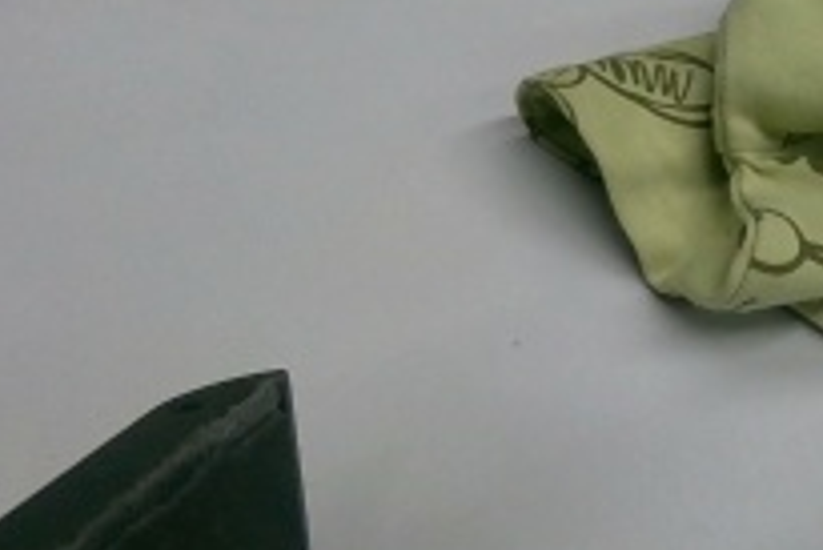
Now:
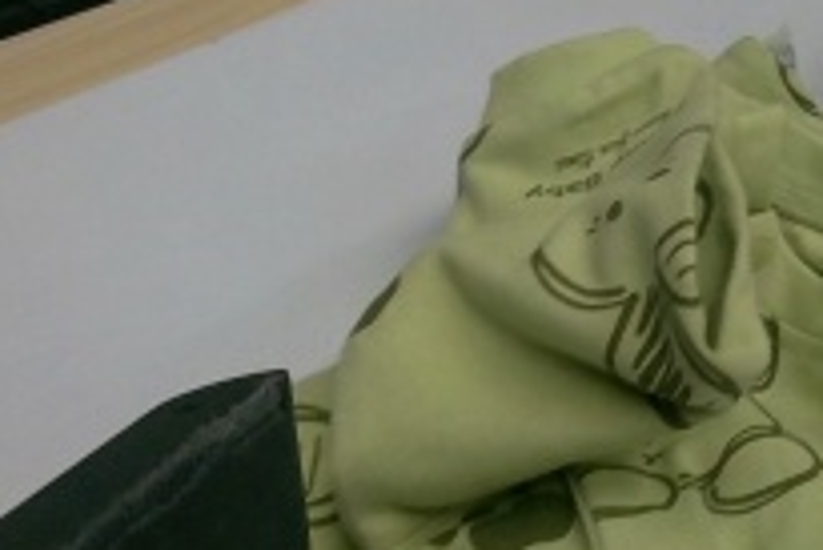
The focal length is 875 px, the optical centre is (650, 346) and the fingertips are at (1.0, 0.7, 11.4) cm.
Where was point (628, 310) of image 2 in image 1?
out of view
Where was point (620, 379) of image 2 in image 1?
out of view
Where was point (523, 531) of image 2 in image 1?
out of view
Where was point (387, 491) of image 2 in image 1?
[763, 96]
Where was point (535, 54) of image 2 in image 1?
out of view
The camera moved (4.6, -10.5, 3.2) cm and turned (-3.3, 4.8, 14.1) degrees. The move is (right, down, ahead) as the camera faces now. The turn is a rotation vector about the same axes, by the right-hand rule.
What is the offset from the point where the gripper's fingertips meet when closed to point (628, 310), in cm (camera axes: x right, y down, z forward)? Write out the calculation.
Same point in image 1: out of view, so can't triangulate
Depth ≈ 17.1 cm
Right of the camera = (x - centre x) · depth / focal length = (628 - 650) · 17.1 / 875 = -0.4 cm
Down from the camera = (y - centre y) · depth / focal length = (310 - 346) · 17.1 / 875 = -0.7 cm
From the fingertips = (right, down, depth) - fingertips = (-0.4, -0.7, 17.1) - (1.0, 0.7, 11.4) = (-1.4, -1.4, 5.7) cm
Between the fingers? no
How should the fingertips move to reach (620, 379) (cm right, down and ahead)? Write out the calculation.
Same point in image 1: out of view, so can't triangulate
Depth ≈ 18.5 cm
Right of the camera = (x - centre x) · depth / focal length = (620 - 650) · 18.5 / 875 = -0.6 cm
Down from the camera = (y - centre y) · depth / focal length = (379 - 346) · 18.5 / 875 = 0.7 cm
From the fingertips = (right, down, depth) - fingertips = (-0.6, 0.7, 18.5) - (1.0, 0.7, 11.4) = (-1.6, 0.0, 7.1) cm
Between the fingers? no
